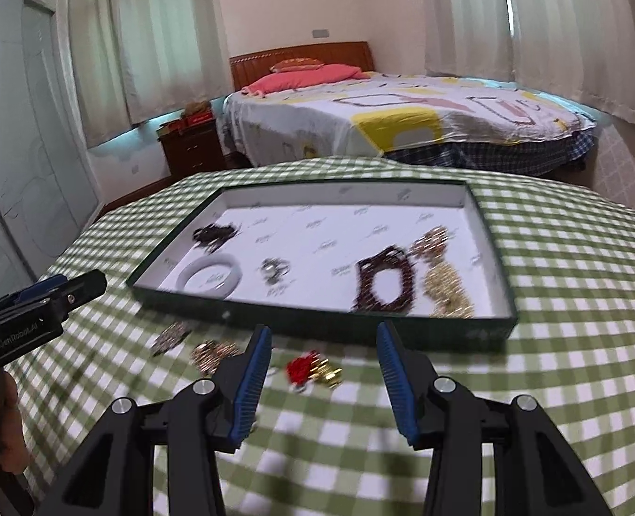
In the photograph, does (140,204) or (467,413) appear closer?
(467,413)

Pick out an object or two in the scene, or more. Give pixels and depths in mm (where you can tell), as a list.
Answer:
- dark red bead bracelet (386, 285)
- shallow green tray (322, 319): 178 mm
- white bangle (212, 276)

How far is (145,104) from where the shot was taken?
68.21 inches

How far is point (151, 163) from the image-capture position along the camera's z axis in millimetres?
2092

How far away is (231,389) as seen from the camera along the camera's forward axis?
78mm

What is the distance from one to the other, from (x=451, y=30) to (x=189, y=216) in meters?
2.03

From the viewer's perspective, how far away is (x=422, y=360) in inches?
3.50

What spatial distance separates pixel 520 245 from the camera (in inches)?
9.55

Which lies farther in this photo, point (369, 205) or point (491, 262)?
point (369, 205)

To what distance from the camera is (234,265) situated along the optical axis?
26.9 centimetres

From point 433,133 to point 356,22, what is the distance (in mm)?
2571

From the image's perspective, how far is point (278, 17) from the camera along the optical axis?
1869mm

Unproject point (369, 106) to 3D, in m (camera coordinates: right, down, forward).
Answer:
(0.121, -0.357, 0.604)

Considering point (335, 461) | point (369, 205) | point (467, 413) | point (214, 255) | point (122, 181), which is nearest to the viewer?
point (467, 413)

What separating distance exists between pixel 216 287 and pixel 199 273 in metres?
0.05

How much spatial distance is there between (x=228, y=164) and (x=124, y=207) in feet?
5.95

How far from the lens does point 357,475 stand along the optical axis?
0.390 ft

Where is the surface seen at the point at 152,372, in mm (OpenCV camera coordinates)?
(-132, 91, 189)
